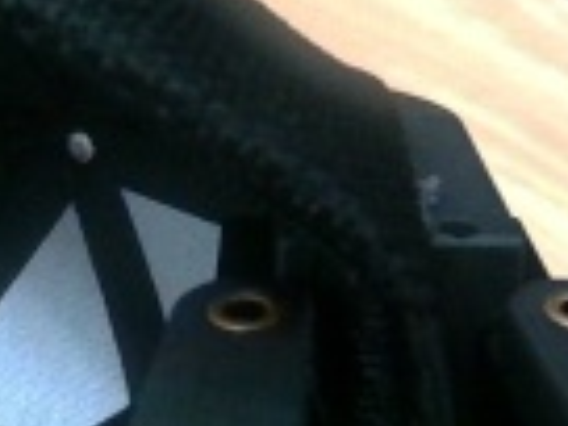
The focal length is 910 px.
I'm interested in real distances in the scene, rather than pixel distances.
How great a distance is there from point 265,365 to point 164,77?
2.3 cm

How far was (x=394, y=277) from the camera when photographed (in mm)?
73

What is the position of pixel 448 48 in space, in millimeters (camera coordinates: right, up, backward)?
(81, 82, -445)

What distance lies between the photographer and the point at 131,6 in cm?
6.8

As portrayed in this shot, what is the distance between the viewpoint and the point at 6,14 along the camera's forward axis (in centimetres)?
6.2

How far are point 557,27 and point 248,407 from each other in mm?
437

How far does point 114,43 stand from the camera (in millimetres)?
65

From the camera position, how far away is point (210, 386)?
67 millimetres

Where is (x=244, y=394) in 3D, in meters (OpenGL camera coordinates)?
(-0.003, -0.013, -0.066)

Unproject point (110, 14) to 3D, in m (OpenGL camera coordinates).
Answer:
(-0.013, 0.015, -0.066)

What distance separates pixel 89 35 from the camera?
0.064 metres

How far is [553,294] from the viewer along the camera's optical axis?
0.077 metres

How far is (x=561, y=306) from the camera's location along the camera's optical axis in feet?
0.248

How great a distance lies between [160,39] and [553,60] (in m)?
0.407

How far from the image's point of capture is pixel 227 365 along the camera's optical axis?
6.9 cm
